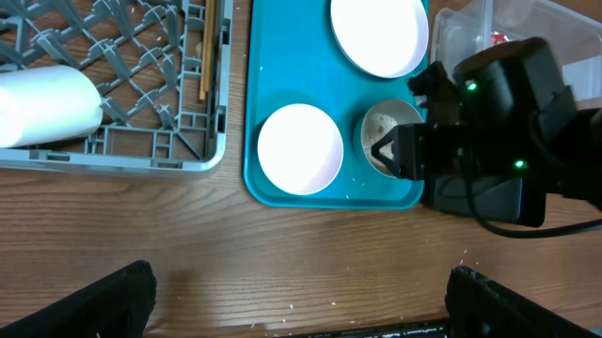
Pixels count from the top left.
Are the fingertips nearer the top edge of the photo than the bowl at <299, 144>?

no

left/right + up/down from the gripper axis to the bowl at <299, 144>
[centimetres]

left 0.4 / down 8.5

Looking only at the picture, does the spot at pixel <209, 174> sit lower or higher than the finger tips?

higher

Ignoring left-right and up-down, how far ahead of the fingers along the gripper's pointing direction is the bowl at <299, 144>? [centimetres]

33.2

